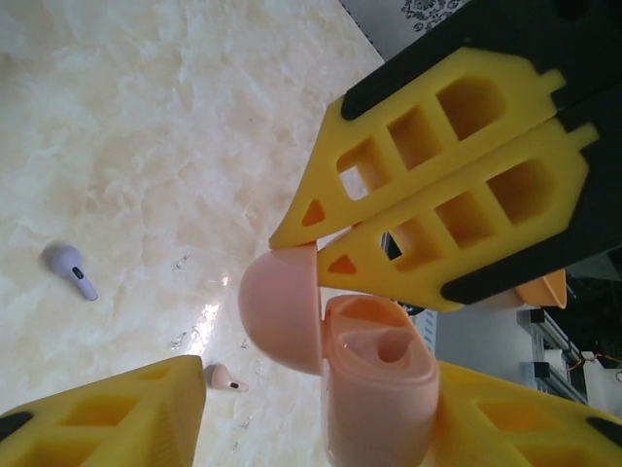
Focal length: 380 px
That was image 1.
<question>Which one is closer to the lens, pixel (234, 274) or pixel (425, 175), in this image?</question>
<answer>Comparing pixel (234, 274) with pixel (425, 175), the nearer to the camera is pixel (425, 175).</answer>
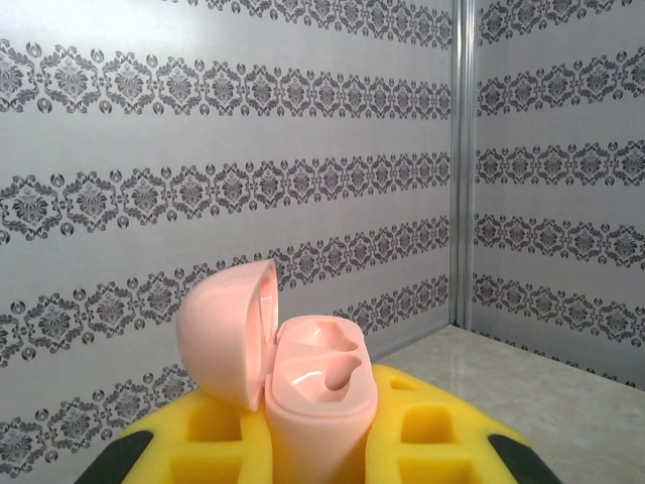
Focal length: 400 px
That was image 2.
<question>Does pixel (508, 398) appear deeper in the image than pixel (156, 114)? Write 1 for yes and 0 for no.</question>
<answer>1</answer>
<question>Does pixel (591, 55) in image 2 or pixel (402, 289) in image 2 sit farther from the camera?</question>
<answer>Of pixel (591, 55) in image 2 and pixel (402, 289) in image 2, the more remote from the camera is pixel (402, 289) in image 2.</answer>
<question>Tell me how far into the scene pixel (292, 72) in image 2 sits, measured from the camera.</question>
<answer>Seen from the camera, pixel (292, 72) in image 2 lies at a depth of 59.6 cm.</answer>
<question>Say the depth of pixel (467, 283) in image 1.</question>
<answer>Pixel (467, 283) in image 1 is at a depth of 7.8 cm.</answer>
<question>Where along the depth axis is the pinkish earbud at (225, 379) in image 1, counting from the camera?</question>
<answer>Measured from the camera, the pinkish earbud at (225, 379) in image 1 is 26.1 cm away.</answer>
